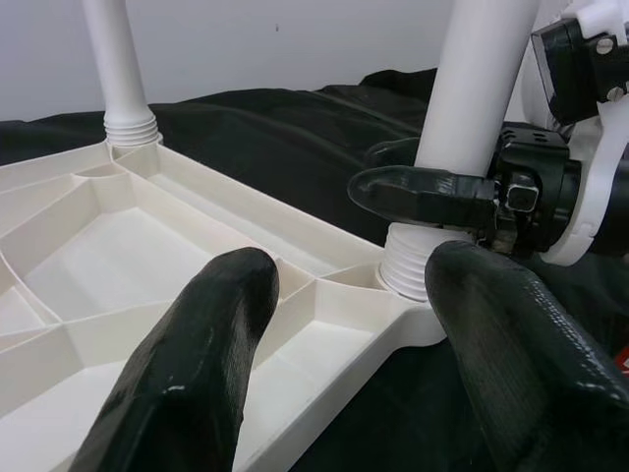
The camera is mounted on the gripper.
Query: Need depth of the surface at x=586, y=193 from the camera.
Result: 165 mm.
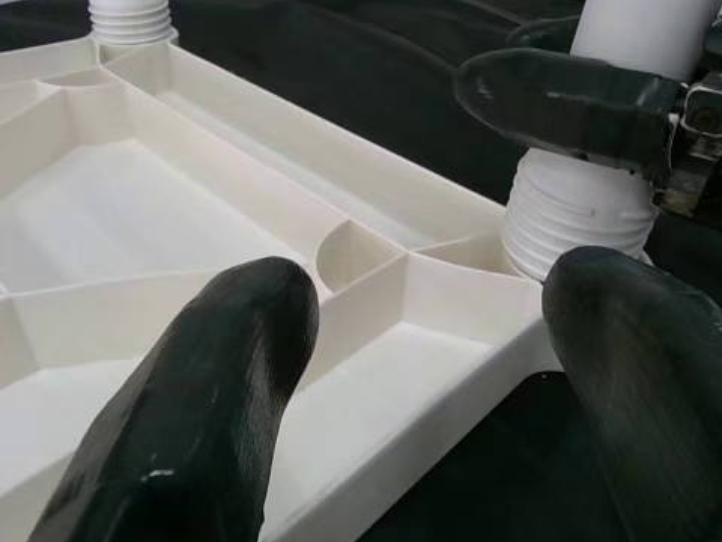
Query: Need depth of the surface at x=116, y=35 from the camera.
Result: 349 mm.
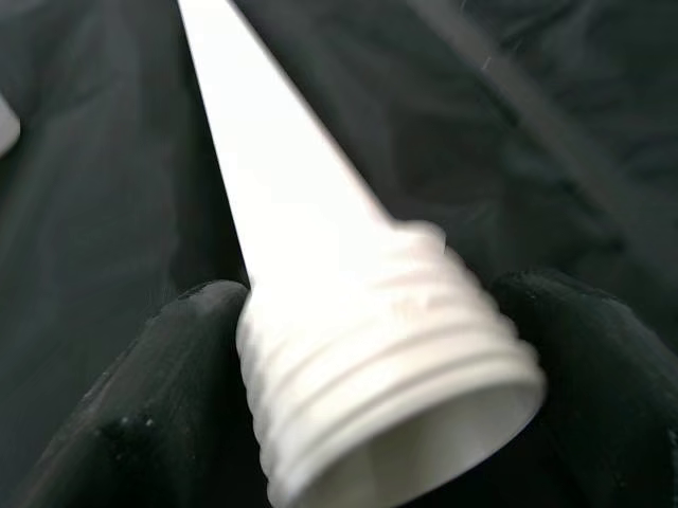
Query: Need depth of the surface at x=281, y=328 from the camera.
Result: 68 mm.
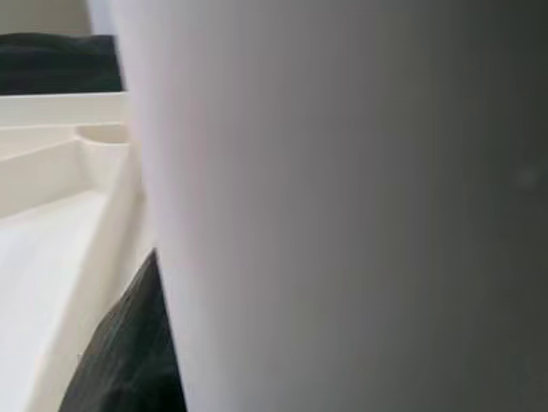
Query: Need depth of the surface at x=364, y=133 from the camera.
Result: 45 mm.
